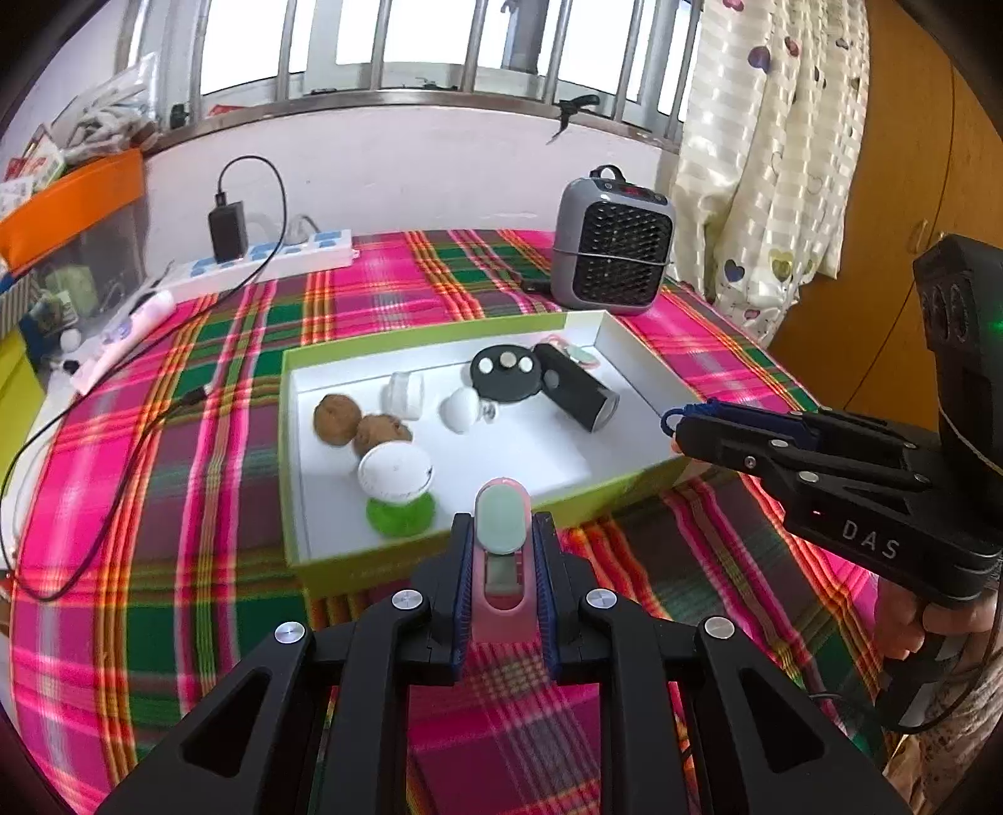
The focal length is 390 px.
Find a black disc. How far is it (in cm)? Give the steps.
Pixel: (506, 386)
Endpoints: (471, 376), (540, 371)
Size in the image = √((540 - 471)² + (376 - 371)²) = 69 px
True size ≈ 4.5 cm
Depth = focal length × true size / size in the image = 390 × 4.5 / 69 = 25.4 cm
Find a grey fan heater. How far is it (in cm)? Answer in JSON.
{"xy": [614, 227], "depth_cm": 29.7}
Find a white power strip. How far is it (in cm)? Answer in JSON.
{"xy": [329, 250], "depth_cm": 36.7}
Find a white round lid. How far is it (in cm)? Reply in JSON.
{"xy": [395, 471], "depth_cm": 16.1}
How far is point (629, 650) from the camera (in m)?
0.061
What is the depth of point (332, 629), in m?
0.071
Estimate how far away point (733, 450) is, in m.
0.126
